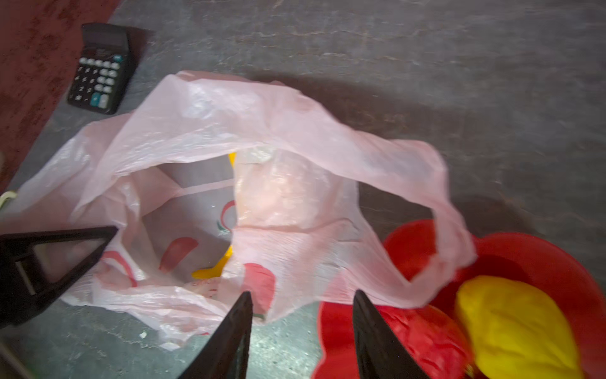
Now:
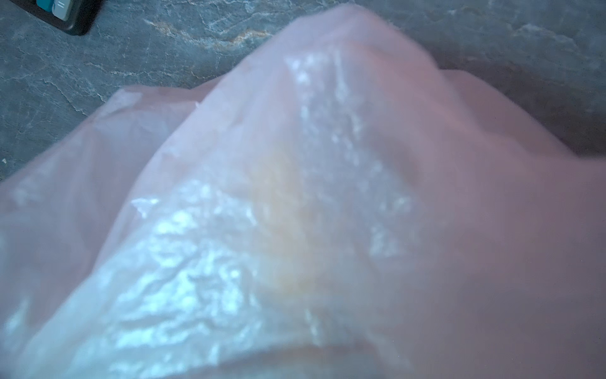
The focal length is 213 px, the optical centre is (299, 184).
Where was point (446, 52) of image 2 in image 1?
[290, 74]
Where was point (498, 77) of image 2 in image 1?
[315, 78]
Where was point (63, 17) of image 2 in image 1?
[104, 107]
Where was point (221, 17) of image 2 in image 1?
hidden
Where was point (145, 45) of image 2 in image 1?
hidden
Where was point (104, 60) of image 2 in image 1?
hidden
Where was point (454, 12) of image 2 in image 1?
[291, 56]
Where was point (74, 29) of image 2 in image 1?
[110, 111]
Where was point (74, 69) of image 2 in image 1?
hidden
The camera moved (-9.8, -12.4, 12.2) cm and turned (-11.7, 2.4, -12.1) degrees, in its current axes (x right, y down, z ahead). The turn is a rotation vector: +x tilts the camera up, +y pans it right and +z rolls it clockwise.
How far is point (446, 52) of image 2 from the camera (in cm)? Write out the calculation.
In image 1: (290, 74)
Lens distortion: small, but non-square pixels can throw off triangulation
Depth by eye ≈ 16.2 cm
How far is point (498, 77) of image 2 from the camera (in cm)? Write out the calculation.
In image 1: (315, 78)
Lens distortion: small, but non-square pixels can throw off triangulation
Depth by eye ≈ 15.5 cm
